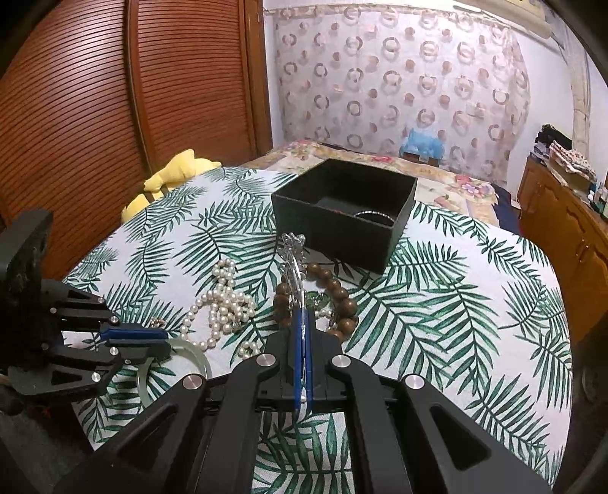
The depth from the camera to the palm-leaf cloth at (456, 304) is 7.2in.
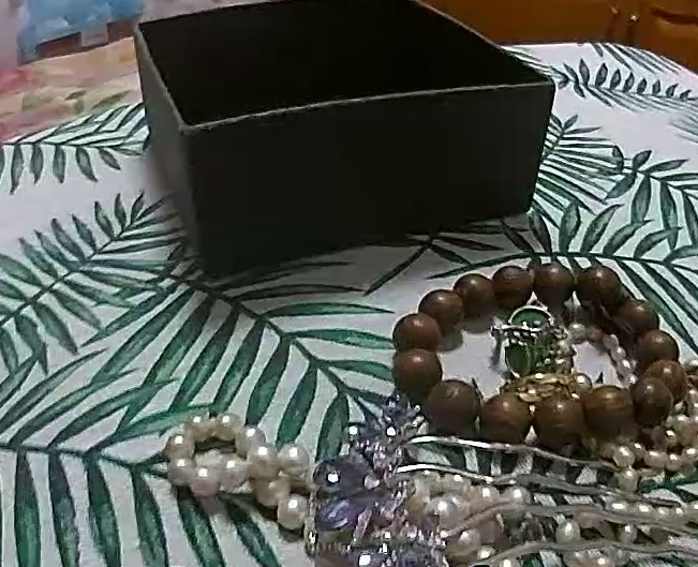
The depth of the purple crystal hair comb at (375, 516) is 5.0in.
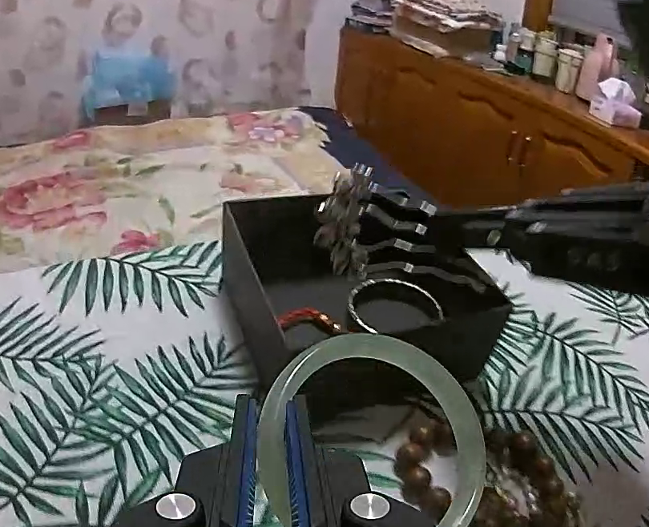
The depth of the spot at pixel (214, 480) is 3.4in.
